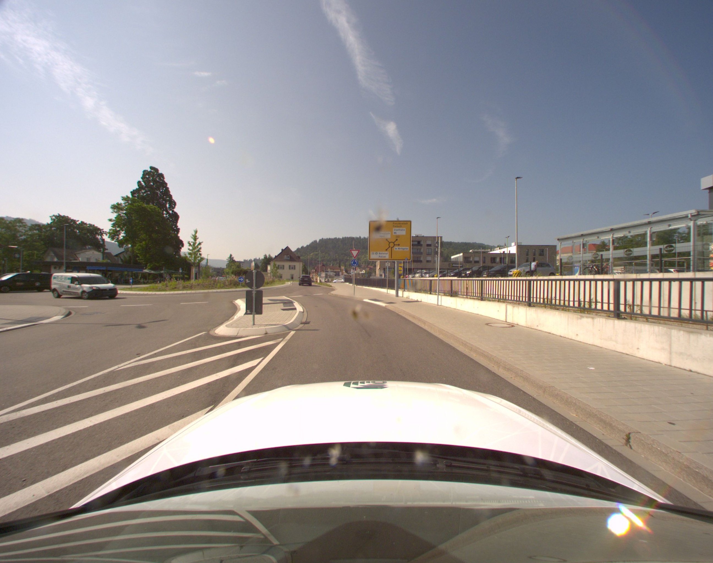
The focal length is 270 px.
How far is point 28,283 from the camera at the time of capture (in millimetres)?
25591

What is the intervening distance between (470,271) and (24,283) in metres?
44.3

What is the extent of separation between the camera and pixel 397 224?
1934 centimetres

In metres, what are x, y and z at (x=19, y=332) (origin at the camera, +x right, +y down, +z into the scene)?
(-10.66, 1.61, 8.33)

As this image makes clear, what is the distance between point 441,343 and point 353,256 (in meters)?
15.9

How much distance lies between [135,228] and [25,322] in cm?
5487

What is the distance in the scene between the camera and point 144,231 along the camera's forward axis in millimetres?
52779

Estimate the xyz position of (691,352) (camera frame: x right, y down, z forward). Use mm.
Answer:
(4889, 1057, 3958)

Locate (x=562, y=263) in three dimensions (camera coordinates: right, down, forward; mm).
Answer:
(12651, -1045, 16818)

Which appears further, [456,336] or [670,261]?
[670,261]

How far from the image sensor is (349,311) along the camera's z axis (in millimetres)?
12022

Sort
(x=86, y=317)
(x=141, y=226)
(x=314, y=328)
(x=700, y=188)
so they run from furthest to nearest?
(x=141, y=226) → (x=700, y=188) → (x=86, y=317) → (x=314, y=328)

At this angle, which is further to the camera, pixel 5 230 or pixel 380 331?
pixel 5 230

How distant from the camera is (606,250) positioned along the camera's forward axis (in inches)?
577

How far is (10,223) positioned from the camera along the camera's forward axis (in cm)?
7755

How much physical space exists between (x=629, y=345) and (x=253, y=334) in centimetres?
828

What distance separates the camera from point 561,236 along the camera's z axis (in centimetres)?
1713

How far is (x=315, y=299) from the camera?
59.4 feet

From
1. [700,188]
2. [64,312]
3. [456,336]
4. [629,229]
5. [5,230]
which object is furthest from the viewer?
[5,230]

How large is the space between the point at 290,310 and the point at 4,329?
28.9 feet

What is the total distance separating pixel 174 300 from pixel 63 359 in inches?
574

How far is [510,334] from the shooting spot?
6.34 m
